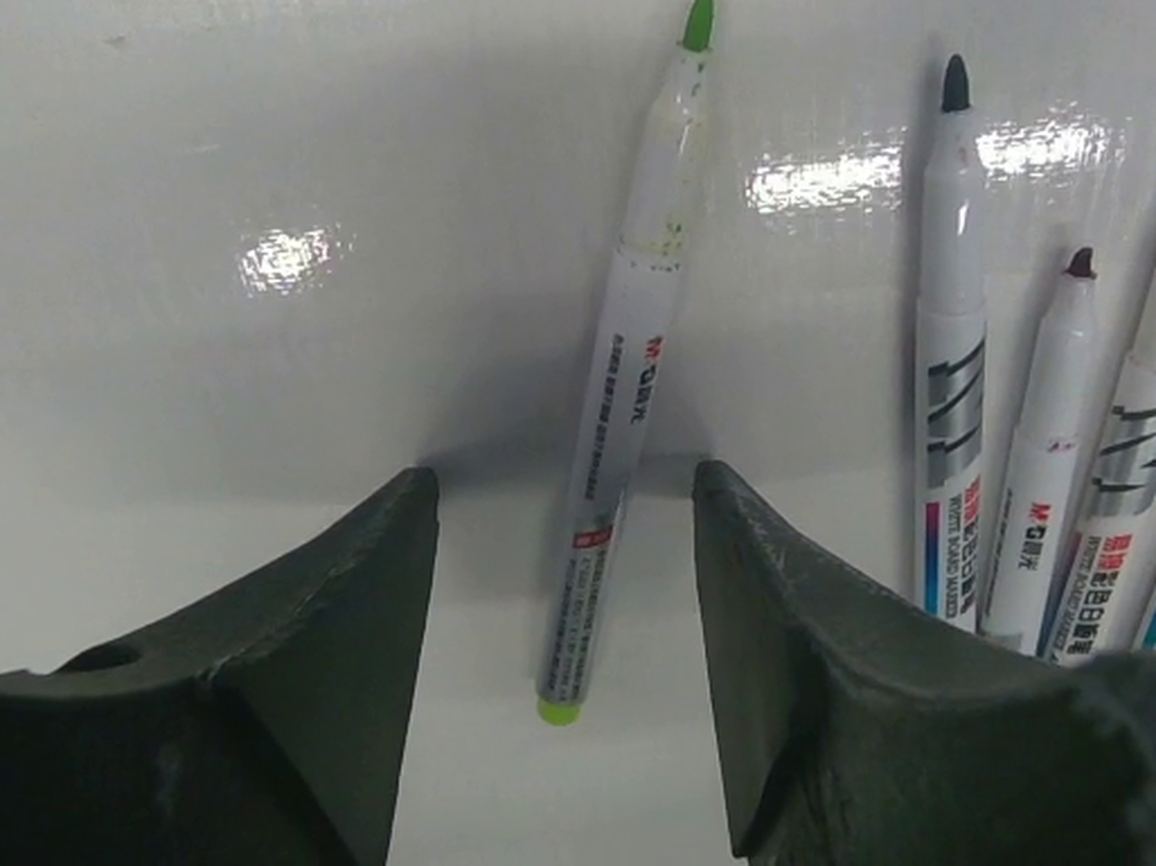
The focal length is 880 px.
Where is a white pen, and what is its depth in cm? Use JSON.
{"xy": [1060, 380], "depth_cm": 13.5}
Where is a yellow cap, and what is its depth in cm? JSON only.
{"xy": [559, 713], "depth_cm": 16.9}
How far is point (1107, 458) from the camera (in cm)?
14.4
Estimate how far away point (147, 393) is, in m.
0.139
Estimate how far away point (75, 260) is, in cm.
12.7
